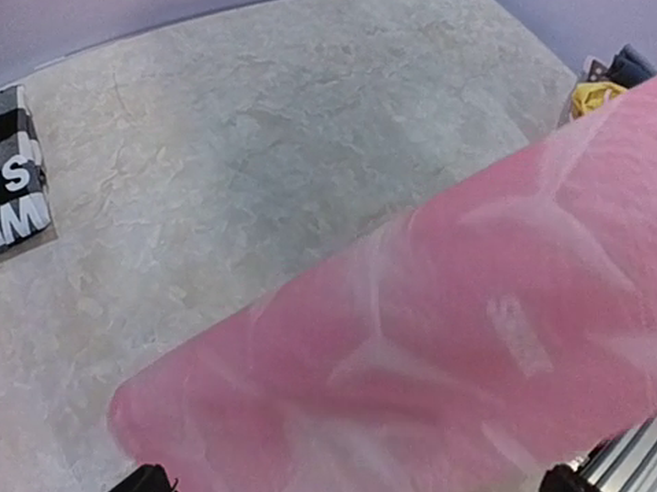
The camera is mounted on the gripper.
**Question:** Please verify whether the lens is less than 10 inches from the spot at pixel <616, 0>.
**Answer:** No.

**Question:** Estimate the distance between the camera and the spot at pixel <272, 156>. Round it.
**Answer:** 19 inches.

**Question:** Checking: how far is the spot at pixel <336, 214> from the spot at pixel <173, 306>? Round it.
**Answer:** 7 inches.

